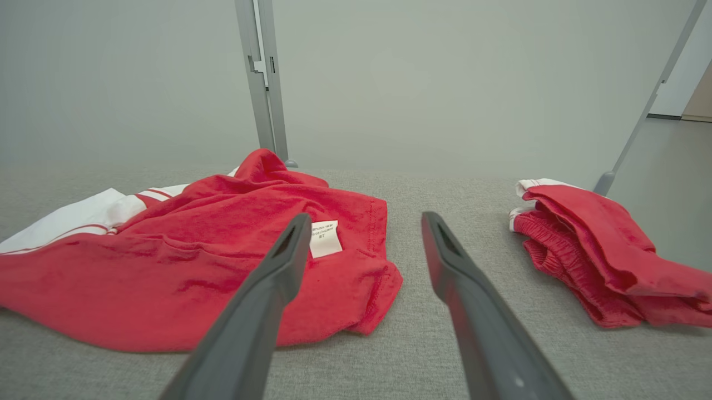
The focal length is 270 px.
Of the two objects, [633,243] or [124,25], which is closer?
[633,243]

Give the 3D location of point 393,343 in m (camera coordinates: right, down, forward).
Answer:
(0.027, 0.102, 0.194)

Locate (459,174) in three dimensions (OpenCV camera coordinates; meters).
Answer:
(0.298, -0.071, 0.788)

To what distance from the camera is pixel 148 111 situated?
0.703 metres

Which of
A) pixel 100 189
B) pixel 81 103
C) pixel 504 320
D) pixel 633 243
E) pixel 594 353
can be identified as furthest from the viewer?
pixel 81 103

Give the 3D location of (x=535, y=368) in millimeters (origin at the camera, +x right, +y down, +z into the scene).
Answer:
(36, 34, 54)

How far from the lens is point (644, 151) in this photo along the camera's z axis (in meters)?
1.888

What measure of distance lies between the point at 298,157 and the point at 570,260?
2.177 feet

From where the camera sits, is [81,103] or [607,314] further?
[81,103]

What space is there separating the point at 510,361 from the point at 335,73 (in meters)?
0.688

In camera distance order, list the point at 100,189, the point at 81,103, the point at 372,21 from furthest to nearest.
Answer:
the point at 81,103, the point at 372,21, the point at 100,189

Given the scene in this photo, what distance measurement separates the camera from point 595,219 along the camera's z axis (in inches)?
9.07

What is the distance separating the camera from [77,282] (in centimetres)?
19.6

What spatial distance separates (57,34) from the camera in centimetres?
60.4

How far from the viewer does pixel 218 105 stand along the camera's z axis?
27.36 inches

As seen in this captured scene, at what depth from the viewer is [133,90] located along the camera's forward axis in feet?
2.217

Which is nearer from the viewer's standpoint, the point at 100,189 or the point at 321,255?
the point at 321,255

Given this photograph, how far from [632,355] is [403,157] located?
623 millimetres

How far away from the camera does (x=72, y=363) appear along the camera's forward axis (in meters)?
0.172

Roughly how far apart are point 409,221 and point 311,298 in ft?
0.519

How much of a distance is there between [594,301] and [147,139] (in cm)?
96.5

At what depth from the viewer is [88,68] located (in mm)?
647

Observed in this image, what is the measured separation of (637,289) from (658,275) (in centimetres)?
3.0
